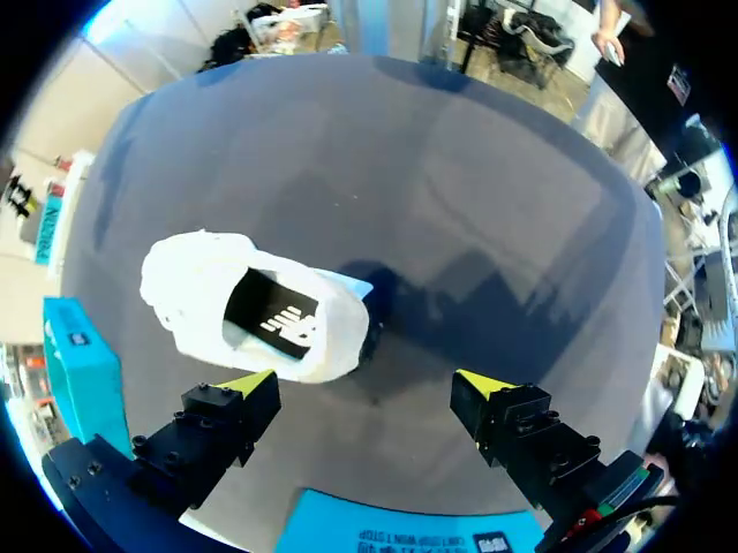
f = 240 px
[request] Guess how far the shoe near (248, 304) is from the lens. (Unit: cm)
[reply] 20.0 cm.
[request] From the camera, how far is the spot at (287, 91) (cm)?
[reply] 27.2 cm.
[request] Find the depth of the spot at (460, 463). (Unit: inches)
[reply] 8.5 in.
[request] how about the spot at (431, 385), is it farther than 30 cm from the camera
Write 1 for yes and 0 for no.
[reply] 0
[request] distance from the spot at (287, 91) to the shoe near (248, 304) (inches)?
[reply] 12.6 in.
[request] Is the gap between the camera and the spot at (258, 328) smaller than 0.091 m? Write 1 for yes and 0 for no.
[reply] 0
